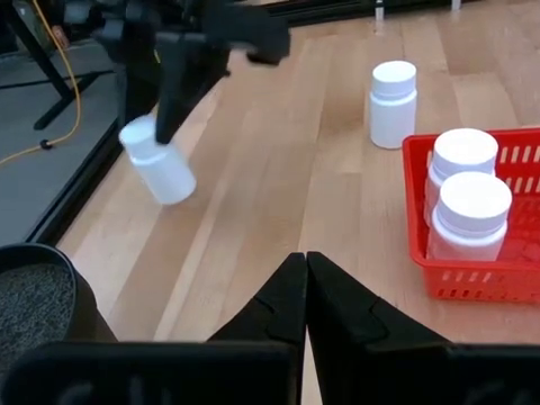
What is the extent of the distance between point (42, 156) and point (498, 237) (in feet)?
7.605

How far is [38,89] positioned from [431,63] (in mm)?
3058

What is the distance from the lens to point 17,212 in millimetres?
1726

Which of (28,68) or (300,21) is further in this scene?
(28,68)

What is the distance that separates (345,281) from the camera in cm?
8.2

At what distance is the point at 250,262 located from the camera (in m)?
0.279

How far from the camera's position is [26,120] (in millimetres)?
2391

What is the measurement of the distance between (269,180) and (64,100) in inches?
102.79

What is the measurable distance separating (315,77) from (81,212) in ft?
1.020

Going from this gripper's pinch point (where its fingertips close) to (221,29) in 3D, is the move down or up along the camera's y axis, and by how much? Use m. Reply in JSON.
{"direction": "up", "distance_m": 0.133}

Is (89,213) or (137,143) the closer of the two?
(137,143)

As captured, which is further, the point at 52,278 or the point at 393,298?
the point at 393,298

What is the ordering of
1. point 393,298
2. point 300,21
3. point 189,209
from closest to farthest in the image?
point 393,298 → point 189,209 → point 300,21

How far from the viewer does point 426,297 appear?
22.9 cm

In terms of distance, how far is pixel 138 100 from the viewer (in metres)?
0.304

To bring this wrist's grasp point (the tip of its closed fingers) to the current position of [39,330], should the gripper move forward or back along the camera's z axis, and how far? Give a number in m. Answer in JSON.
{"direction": "forward", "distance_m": 0.070}

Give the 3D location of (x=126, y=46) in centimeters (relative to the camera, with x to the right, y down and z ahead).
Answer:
(-11.3, -12.2, 28.6)

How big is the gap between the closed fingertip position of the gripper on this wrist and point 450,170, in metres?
0.151

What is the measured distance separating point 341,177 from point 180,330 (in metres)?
0.182

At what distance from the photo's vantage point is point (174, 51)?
0.258 metres

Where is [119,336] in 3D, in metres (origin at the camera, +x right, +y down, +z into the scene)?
(-0.107, 0.096, 0.258)

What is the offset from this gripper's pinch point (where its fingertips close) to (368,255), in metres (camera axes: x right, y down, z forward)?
(0.060, 0.018, 0.151)

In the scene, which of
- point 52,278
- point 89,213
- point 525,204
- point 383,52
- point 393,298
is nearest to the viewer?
point 52,278

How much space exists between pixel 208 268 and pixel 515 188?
0.236 metres

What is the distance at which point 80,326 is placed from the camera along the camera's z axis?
168 mm

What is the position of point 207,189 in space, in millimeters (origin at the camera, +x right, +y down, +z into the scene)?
(-60, -12, 352)

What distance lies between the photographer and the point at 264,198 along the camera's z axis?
1.069ft
